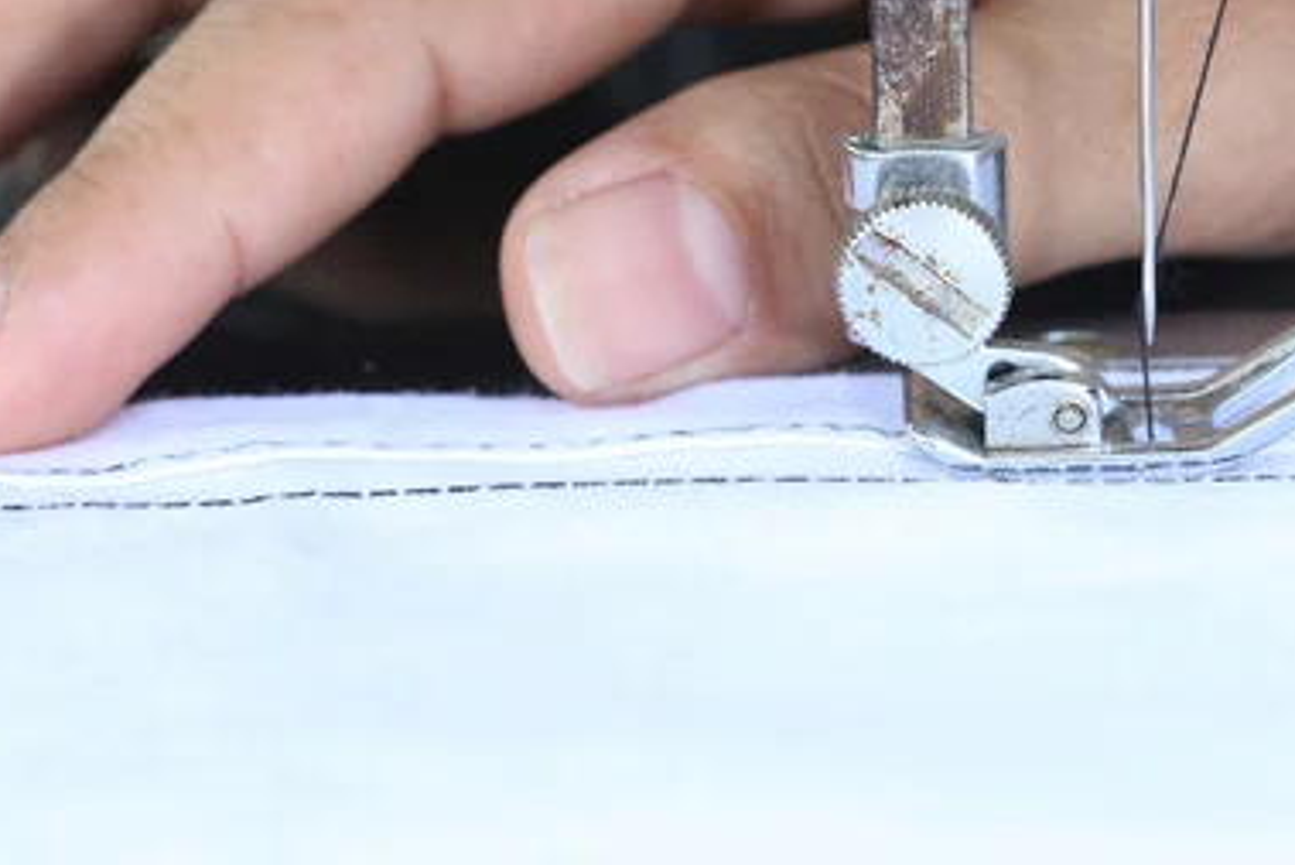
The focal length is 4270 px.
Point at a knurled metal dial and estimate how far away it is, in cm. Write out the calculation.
Location: (924, 278)
Endpoints: (838, 292), (1009, 268)
Span in the image = √((1009 - 838)² + (292 - 268)²) = 173 px
Actual span ≈ 1.1 cm
Depth = focal length × actual span / span in the image = 4270 × 1.1 / 173 = 27.2 cm
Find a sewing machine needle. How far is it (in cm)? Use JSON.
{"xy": [1146, 124], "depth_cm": 27.3}
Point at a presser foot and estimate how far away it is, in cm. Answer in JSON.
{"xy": [1115, 405], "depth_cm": 28.2}
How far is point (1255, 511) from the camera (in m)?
0.277
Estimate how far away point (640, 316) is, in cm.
29.7
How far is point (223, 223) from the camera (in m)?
0.315
